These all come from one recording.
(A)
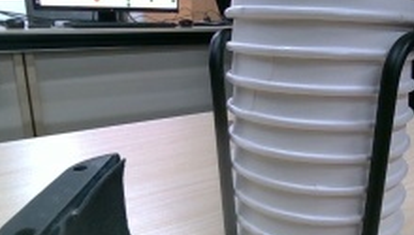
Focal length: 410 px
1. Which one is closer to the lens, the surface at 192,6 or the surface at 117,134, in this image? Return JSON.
{"result": "surface at 117,134"}
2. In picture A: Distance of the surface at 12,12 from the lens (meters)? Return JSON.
{"result_m": 1.71}
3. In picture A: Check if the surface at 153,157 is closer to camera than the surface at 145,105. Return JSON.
{"result": true}
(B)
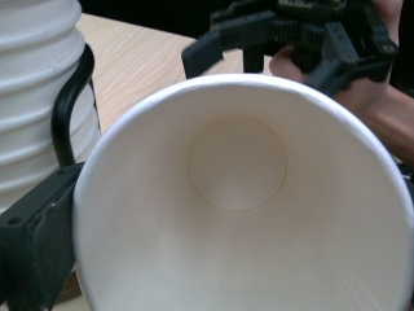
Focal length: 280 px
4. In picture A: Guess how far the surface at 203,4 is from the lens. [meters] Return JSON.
{"result_m": 2.26}
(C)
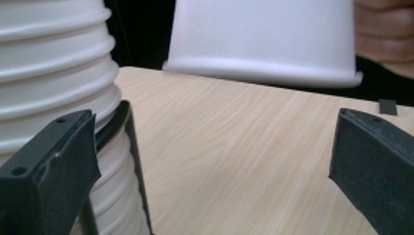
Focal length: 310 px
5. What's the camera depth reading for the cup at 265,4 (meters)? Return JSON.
{"result_m": 0.11}
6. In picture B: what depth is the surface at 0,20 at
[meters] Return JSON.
{"result_m": 0.08}
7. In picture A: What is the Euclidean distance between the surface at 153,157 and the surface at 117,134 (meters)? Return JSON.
{"result_m": 0.10}
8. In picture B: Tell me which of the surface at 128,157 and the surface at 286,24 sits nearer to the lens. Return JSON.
{"result": "surface at 128,157"}
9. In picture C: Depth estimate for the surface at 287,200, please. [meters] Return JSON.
{"result_m": 0.29}
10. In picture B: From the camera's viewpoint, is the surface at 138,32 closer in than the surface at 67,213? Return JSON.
{"result": false}
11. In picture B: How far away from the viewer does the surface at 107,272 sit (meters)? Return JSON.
{"result_m": 0.08}
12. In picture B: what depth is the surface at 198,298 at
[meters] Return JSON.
{"result_m": 0.09}
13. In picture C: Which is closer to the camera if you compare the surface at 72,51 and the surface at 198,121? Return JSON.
{"result": "surface at 72,51"}
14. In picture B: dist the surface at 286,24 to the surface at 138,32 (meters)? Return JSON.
{"result_m": 0.37}
